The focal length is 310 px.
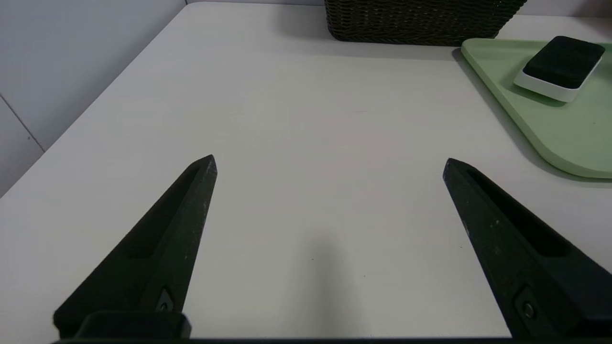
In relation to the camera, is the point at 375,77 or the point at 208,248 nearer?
the point at 208,248

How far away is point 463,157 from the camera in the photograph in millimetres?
266

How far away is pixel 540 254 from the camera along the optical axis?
77 millimetres

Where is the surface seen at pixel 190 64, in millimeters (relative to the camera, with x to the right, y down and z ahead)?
(-141, -134, 376)

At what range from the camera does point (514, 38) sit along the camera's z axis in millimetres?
472

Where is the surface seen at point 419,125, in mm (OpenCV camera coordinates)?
(111, -47, 299)

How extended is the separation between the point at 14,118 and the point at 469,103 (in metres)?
0.424

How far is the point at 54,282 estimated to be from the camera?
0.582 feet

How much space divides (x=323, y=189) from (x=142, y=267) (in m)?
0.173

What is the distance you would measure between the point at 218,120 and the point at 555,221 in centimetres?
28.7

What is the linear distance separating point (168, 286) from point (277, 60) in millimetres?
359

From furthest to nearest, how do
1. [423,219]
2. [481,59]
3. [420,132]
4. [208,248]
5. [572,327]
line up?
[481,59]
[420,132]
[423,219]
[208,248]
[572,327]

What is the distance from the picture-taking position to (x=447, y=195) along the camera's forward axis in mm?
234

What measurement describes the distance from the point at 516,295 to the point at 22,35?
369mm

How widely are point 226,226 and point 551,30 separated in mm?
607

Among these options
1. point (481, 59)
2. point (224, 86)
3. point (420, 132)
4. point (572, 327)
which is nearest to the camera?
point (572, 327)

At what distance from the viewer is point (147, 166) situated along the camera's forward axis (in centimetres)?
24.8

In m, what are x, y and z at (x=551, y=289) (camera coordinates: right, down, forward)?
(0.056, 0.026, 0.069)

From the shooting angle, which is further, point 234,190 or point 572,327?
point 234,190

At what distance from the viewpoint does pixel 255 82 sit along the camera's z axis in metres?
0.350

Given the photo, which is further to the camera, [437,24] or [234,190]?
[437,24]

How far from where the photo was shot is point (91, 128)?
0.923 feet

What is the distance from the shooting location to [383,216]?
21.9 centimetres
